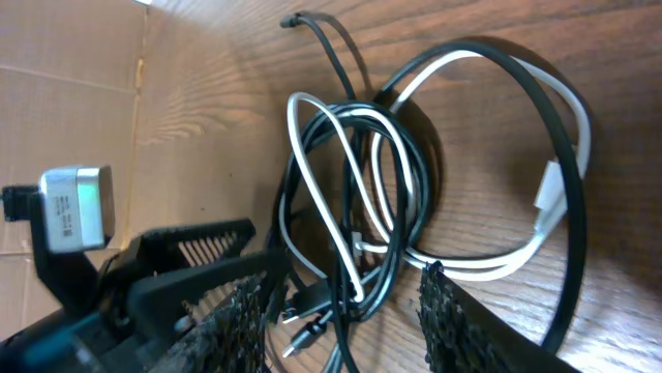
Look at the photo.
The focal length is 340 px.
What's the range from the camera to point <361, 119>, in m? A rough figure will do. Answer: It's roughly 0.18m from the lens.
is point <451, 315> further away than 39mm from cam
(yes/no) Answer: Yes
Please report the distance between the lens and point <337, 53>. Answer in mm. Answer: Its depth is about 220mm.
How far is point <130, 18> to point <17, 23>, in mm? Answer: Around 212mm, point to point.
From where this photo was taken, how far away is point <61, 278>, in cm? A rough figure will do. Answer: Roughly 17cm.
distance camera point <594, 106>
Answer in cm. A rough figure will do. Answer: 11cm or so.
